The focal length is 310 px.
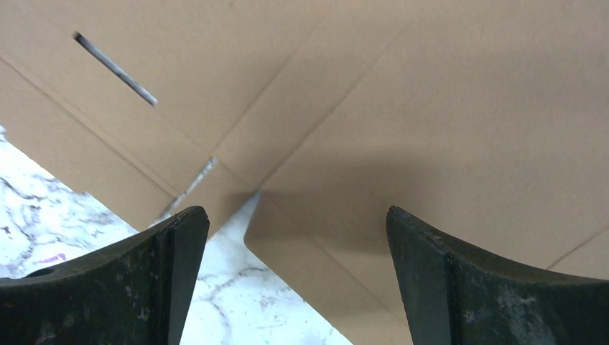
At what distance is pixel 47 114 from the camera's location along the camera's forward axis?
174mm

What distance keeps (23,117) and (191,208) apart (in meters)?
0.127

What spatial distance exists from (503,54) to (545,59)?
0.018 meters

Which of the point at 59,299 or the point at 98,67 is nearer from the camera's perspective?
the point at 59,299

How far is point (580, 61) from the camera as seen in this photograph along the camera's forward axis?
135mm

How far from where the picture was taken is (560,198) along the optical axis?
151mm

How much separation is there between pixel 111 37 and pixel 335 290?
0.599ft

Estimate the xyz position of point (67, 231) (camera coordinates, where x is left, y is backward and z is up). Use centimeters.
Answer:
(15.1, -19.5, -3.6)

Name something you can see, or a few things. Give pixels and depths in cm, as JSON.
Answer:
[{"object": "cardboard", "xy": [431, 108], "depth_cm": 14.8}]

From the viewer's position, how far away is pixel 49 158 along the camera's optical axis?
0.597 ft

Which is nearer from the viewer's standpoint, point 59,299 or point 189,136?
point 59,299

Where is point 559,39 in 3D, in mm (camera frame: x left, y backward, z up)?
(-110, -134, 58)

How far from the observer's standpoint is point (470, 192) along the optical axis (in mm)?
156

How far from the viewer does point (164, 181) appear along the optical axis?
176 millimetres

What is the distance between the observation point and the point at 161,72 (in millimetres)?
159

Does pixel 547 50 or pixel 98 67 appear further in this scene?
pixel 98 67

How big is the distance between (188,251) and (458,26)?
0.495ft

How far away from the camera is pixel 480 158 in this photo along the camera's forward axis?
0.151 meters
